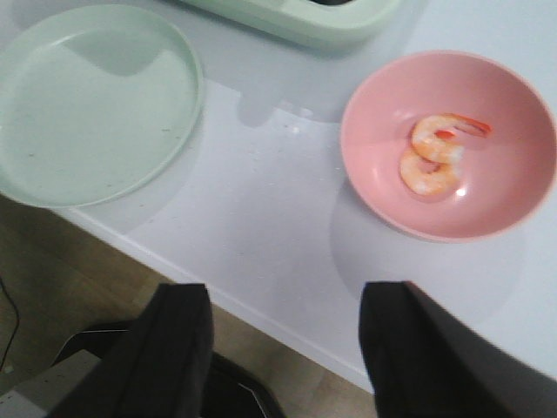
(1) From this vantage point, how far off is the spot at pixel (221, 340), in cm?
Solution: I'd say 105.4 cm.
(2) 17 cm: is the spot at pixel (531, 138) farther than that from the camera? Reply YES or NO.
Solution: YES
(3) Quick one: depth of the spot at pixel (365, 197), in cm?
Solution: Roughly 26.2 cm from the viewpoint.
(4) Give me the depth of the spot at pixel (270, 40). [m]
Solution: The spot at pixel (270, 40) sits about 0.377 m away.
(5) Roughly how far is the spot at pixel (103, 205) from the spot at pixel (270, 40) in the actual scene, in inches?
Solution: Roughly 7.8 in in a straight line.
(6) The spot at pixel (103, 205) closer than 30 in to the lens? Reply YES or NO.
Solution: YES
